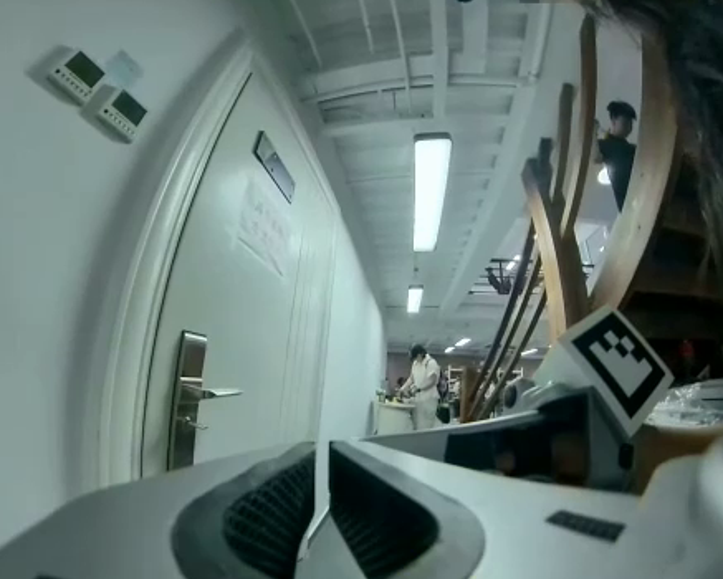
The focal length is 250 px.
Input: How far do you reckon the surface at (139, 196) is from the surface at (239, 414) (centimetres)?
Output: It comes to 58.7 centimetres.
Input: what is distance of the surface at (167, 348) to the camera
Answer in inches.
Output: 15.3 inches from the camera.
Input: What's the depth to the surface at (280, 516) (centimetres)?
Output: I'd estimate 6.5 centimetres.
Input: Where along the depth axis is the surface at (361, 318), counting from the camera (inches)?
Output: It's roughly 94.8 inches from the lens.
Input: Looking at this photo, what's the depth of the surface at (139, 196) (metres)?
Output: The camera is 0.336 metres from the surface at (139, 196).
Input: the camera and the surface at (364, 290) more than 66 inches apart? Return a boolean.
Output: true
